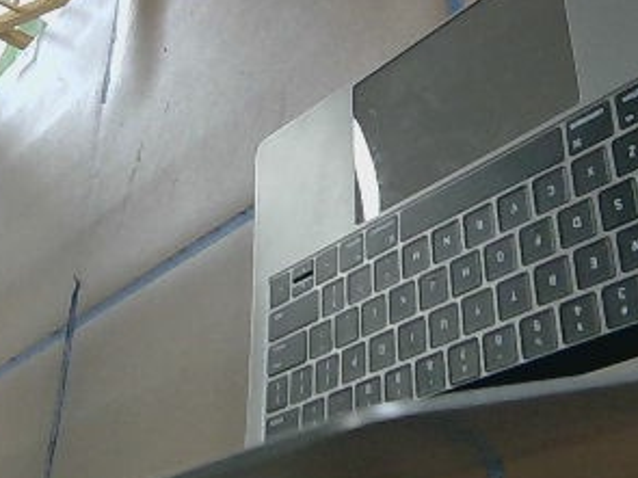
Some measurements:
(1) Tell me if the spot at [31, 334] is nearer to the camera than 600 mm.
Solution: no
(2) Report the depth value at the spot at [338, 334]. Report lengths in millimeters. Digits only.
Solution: 478
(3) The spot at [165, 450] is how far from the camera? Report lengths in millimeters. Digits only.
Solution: 582
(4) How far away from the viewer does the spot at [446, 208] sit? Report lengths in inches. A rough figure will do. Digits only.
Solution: 17
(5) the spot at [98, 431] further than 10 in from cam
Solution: yes
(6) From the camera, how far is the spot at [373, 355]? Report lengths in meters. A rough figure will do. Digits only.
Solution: 0.45
